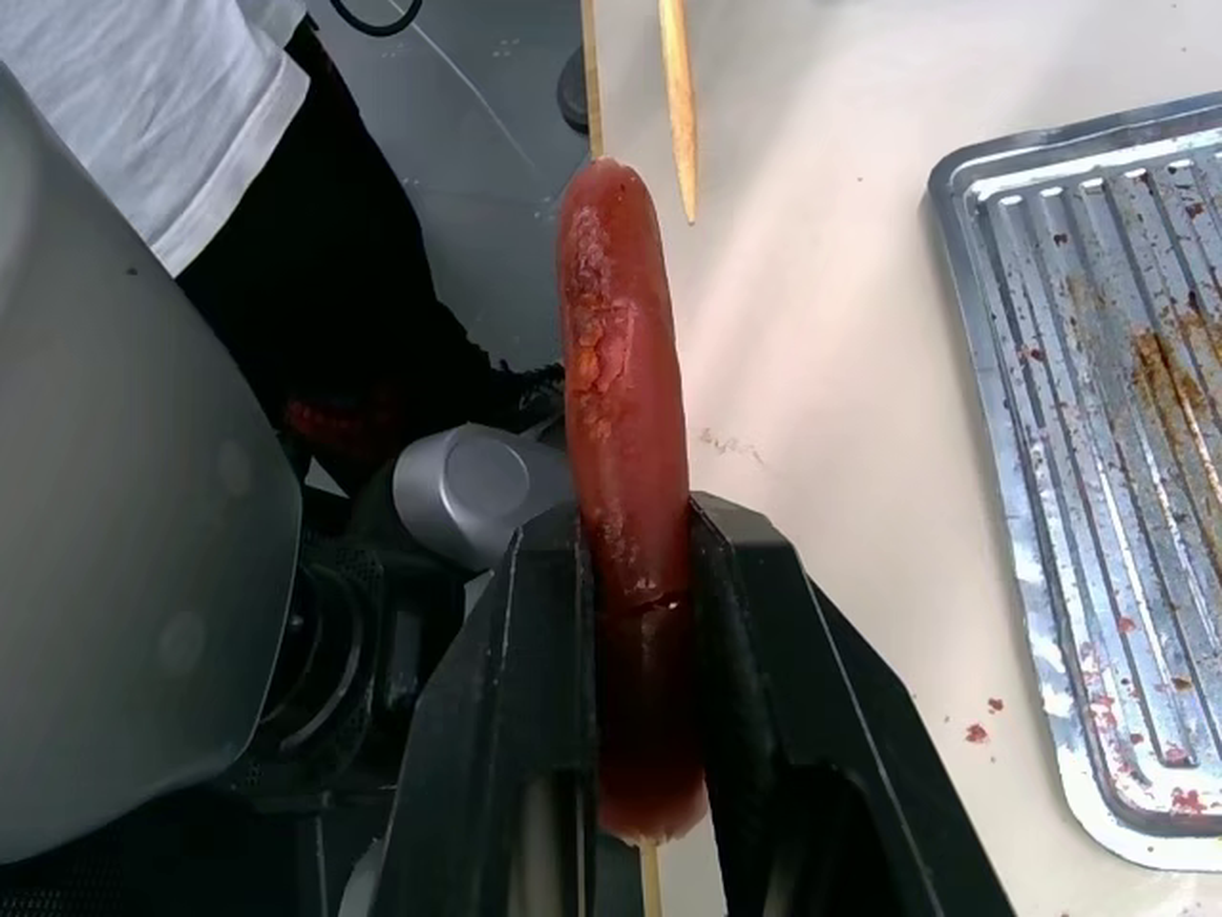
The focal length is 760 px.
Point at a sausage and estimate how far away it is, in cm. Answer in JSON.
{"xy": [625, 425], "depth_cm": 8.4}
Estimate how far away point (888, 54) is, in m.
0.323
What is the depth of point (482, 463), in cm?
41.3
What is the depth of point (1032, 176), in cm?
25.7
